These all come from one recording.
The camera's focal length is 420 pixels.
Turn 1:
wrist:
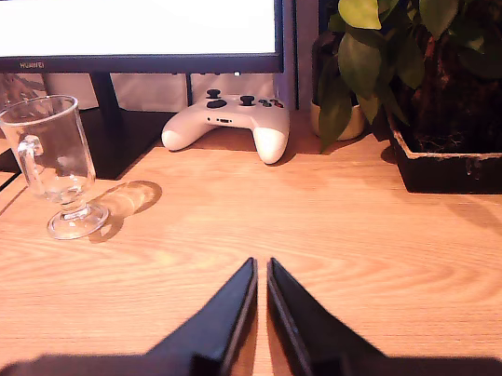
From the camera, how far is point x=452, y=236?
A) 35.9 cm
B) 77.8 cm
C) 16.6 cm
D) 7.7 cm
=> A
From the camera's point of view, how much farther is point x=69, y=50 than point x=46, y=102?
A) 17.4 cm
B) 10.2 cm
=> B
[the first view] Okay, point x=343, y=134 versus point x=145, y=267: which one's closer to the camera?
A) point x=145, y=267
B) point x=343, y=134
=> A
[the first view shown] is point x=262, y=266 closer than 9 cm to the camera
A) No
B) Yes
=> A
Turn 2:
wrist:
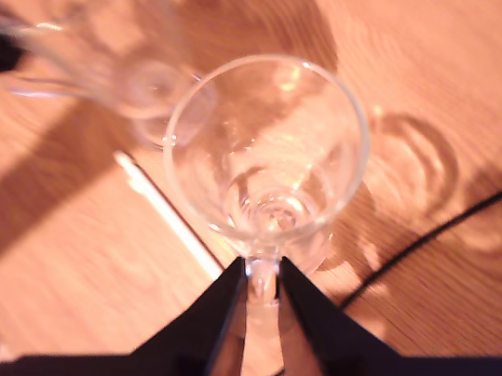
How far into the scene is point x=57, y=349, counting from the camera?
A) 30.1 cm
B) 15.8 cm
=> A
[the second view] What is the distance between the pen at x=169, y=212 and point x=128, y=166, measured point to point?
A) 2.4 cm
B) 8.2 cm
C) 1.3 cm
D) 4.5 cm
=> D
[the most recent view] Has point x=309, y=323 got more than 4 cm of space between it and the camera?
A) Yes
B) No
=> A
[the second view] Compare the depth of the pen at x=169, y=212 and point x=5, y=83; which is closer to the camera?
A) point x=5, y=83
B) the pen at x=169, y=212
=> B
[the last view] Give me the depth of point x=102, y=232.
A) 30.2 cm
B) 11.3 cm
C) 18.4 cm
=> A
